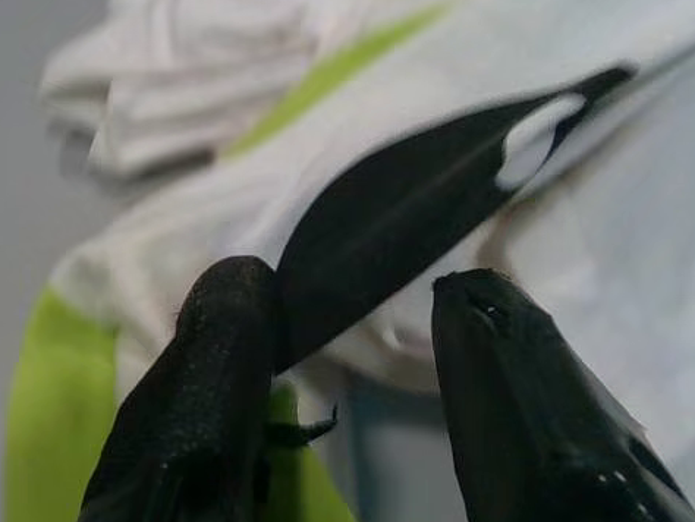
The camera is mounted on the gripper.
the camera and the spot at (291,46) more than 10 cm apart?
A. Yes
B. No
A. Yes
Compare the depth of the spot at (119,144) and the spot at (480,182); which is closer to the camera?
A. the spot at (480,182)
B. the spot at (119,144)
A. the spot at (480,182)
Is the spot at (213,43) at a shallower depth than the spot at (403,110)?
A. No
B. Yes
A. No
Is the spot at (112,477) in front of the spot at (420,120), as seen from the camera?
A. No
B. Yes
B. Yes
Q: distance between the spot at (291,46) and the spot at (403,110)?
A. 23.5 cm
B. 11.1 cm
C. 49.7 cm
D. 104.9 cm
B. 11.1 cm
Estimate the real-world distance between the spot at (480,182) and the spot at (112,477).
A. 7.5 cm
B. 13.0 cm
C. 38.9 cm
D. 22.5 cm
A. 7.5 cm
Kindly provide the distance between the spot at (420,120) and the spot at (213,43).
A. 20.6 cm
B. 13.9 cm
B. 13.9 cm
